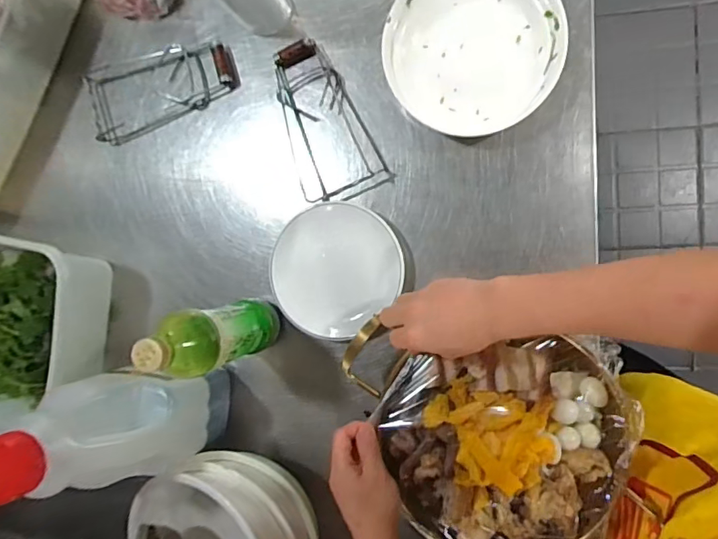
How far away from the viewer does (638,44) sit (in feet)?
4.080

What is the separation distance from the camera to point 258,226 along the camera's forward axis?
67.6cm

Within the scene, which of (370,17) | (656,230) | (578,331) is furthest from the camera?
(656,230)

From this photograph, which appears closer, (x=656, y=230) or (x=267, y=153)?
(x=267, y=153)

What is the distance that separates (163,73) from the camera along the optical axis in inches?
27.10

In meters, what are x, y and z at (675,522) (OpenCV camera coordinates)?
(0.296, 0.236, 0.460)

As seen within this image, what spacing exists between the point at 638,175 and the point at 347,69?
3.110 feet

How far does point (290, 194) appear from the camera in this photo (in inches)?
24.86

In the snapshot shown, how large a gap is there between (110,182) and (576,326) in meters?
0.623

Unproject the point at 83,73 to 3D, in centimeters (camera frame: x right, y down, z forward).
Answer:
(-36.7, -26.3, 73.7)

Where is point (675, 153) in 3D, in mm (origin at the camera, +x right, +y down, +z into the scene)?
(790, -289, 1234)

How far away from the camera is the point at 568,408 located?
0.538m

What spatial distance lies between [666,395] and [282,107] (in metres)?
0.597

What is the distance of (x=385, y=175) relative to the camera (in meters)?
0.622

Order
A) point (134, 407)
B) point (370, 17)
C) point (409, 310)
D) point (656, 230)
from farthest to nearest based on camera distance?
point (656, 230) → point (370, 17) → point (134, 407) → point (409, 310)

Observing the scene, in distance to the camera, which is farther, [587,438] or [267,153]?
[267,153]

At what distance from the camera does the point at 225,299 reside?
696mm

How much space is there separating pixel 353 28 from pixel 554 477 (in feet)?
1.831

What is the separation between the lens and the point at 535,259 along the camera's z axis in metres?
0.585

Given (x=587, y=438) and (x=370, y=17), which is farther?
(x=370, y=17)

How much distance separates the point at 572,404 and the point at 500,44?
408mm

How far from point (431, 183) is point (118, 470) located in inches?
17.51

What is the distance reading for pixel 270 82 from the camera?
0.650 metres
